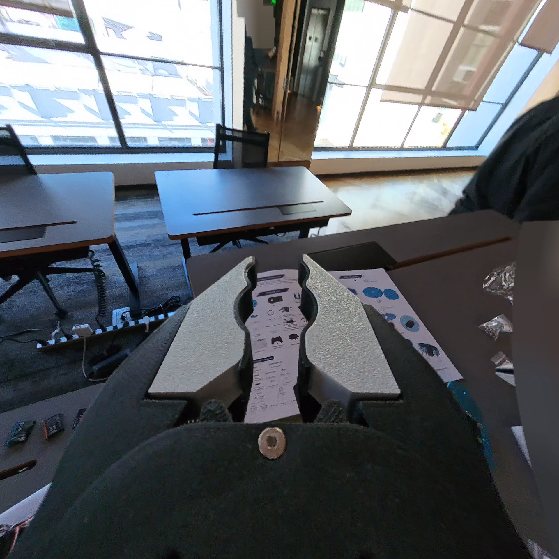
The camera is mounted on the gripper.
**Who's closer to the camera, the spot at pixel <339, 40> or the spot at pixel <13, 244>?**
the spot at pixel <13, 244>

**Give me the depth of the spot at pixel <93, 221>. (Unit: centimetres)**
approximately 119.8 cm

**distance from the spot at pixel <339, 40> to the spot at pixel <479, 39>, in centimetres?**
approximately 241.1 cm

